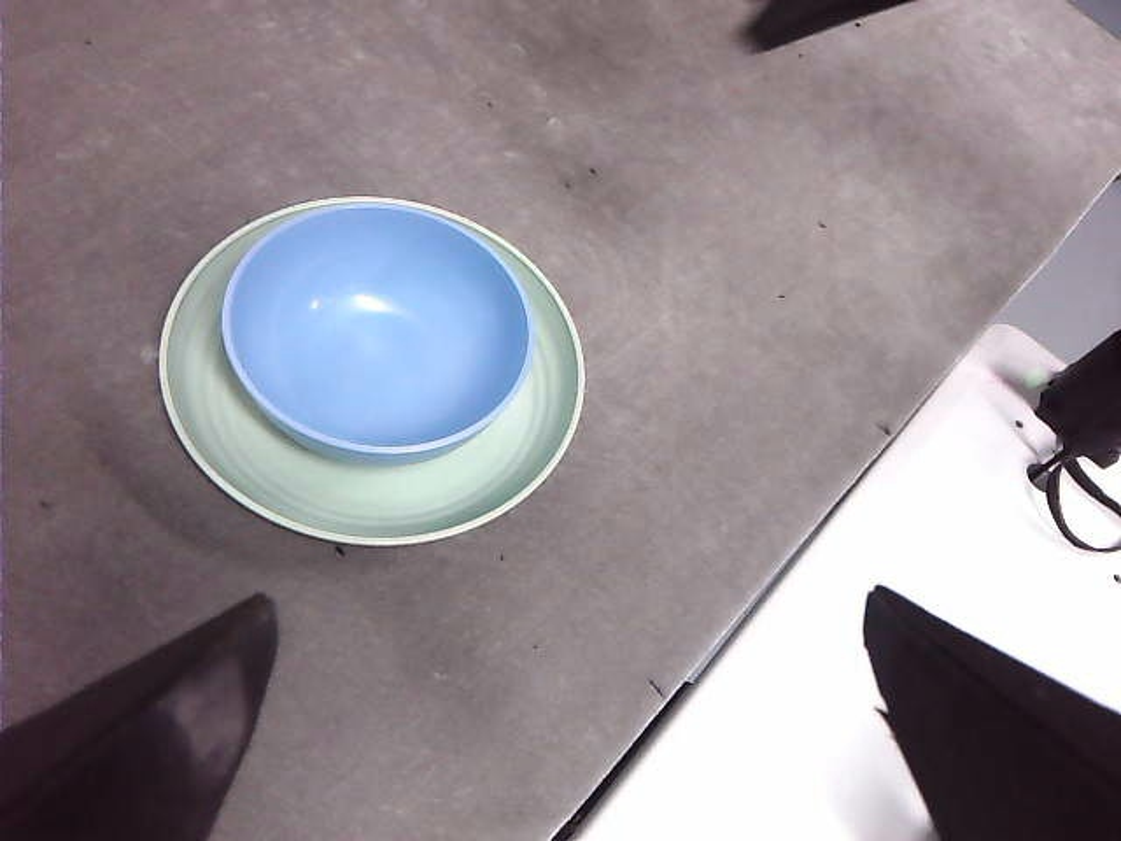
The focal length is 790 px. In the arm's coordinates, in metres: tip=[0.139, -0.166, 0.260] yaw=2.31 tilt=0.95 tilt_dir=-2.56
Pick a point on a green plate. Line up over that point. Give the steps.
Green plate: at (324, 498)
Going straight down, the gripper lands at: (453, 819)
Offset right in the picture ≈ -0.069 m
Offset up in the picture ≈ 0.128 m
Picture right, in the arm's axes = (cos(yaw), sin(yaw)) = (cos(2.31), sin(2.31)) = (-0.674, 0.739)
Picture up, in the arm's axes = (-sin(yaw), cos(yaw)) = (-0.739, -0.674)
Move = offset right × picture right + offset up × picture up = -0.069 × (-0.674, 0.739) + 0.128 × (-0.739, -0.674) = (-0.048, -0.137) m
New position = tip + move = (0.139, -0.166) + (-0.048, -0.137) = (0.091, -0.303) m
Length of the move = √((-0.048)² + (-0.137)²) = 0.145 m
Lined up before the move (within 0.02 m)? 0.145 ≥ 0.02, so no
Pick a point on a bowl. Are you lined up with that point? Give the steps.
Bowl: at (379, 332)
Going straight down, the gripper lands at: (453, 819)
Offset right in the picture ≈ -0.056 m
Offset up in the picture ≈ 0.222 m
Picture right, in the arm's axes = (cos(yaw), sin(yaw)) = (cos(2.31), sin(2.31)) = (-0.674, 0.739)
Picture up, in the arm's axes = (-sin(yaw), cos(yaw)) = (-0.739, -0.674)
Move = offset right × picture right + offset up × picture up = -0.056 × (-0.674, 0.739) + 0.222 × (-0.739, -0.674) = (-0.126, -0.191) m
New position = tip + move = (0.139, -0.166) + (-0.126, -0.191) = (0.013, -0.357) m
Length of the move = √((-0.126)² + (-0.191)²) = 0.229 m
Lined up (within 0.02 m)? 0.229 ≥ 0.02, so no
